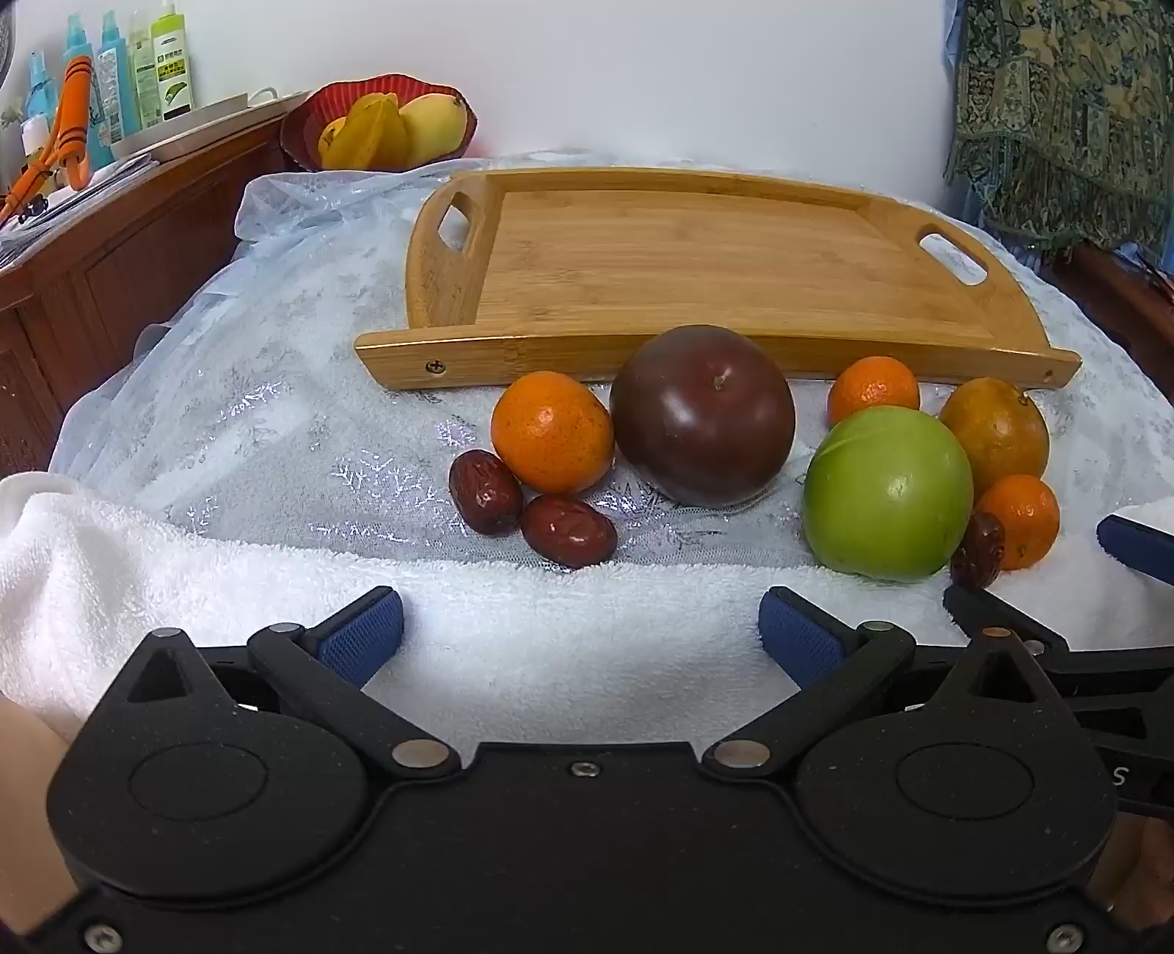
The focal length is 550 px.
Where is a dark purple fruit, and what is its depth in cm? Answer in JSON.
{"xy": [703, 412], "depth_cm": 16.4}
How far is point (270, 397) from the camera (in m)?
0.226
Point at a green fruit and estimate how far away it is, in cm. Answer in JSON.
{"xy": [890, 488], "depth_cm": 13.9}
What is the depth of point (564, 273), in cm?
28.1
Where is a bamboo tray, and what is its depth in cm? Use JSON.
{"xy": [572, 266], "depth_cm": 28.7}
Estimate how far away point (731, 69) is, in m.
0.575
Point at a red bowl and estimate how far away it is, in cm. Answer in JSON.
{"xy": [303, 124], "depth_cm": 46.6}
